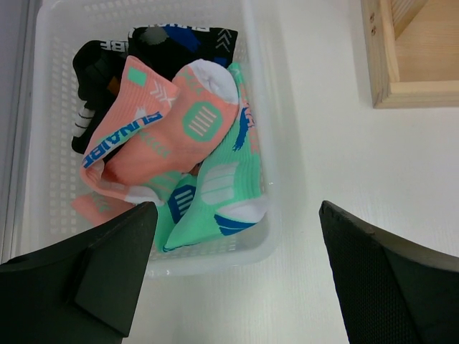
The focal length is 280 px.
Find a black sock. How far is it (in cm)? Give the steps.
Location: (168, 46)
Edge pixels: (128, 48), (232, 57)
Span in the image = sqrt((232 - 128)**2 + (57 - 48)**2) = 104 px
True span ~ 12.3 cm
Distance from the camera = focal length * true span / span in the image = 280 * 12.3 / 104 = 33.1 cm
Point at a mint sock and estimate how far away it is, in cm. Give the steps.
Location: (174, 209)
Edge pixels: (154, 242), (189, 175)
Span in the image = sqrt((189 - 154)**2 + (242 - 175)**2) = 76 px
True span ~ 9.1 cm
Distance from the camera = focal length * true span / span in the image = 280 * 9.1 / 76 = 33.5 cm
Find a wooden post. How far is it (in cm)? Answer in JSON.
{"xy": [405, 10], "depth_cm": 34.7}
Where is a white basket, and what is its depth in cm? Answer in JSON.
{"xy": [67, 23], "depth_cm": 36.0}
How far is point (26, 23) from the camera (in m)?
0.50
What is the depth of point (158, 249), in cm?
30.3
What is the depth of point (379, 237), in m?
0.09
